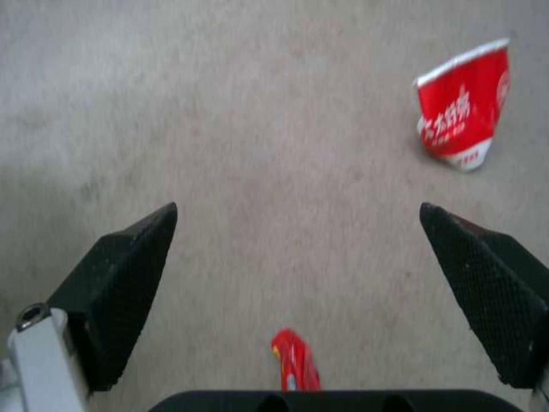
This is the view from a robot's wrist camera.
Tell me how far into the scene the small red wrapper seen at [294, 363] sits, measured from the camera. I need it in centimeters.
~25.0 cm
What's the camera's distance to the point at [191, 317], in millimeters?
~266 mm
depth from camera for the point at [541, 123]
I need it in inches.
~15.6 in
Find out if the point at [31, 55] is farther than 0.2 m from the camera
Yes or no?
yes
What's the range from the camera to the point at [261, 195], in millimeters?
~330 mm
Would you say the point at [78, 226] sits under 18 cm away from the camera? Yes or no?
no
